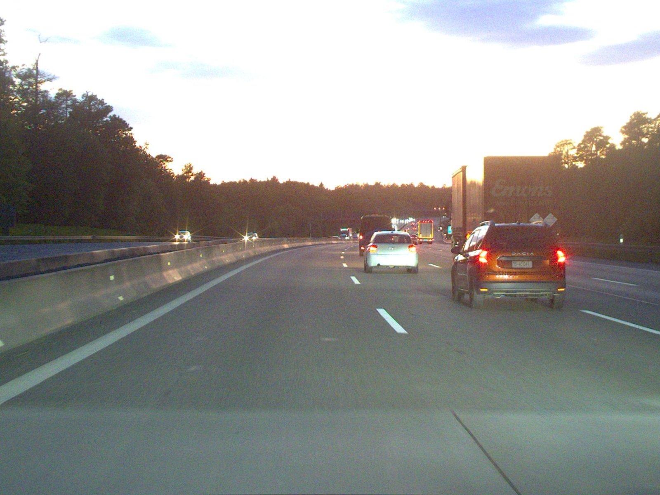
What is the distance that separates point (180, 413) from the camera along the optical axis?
11677mm

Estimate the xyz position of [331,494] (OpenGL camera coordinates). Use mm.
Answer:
(9, -1433, -8261)

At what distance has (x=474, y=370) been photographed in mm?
15568

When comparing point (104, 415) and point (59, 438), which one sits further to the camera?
point (104, 415)

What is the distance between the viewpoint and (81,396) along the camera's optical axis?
1282 centimetres

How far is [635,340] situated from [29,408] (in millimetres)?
10721

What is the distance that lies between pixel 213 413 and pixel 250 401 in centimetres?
90

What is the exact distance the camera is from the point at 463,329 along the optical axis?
2207cm

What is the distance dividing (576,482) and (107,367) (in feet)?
25.8

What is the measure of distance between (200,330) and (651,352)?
6.87 meters

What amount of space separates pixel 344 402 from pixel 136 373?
3.28m

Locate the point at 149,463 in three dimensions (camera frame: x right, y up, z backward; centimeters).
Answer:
(-120, -142, -939)

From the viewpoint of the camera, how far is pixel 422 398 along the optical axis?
12853 millimetres

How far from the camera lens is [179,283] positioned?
35.7 m

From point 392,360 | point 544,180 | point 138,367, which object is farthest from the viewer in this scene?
point 544,180

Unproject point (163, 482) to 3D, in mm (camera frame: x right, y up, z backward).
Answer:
(-1023, -1438, -8690)

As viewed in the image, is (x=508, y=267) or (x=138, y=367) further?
(x=508, y=267)

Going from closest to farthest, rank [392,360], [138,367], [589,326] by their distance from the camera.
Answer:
[138,367] → [392,360] → [589,326]

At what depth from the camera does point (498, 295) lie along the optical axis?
81.0 ft

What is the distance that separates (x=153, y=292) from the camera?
30380 millimetres

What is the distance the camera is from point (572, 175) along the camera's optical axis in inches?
1814

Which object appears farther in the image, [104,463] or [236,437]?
[236,437]

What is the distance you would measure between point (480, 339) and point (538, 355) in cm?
263
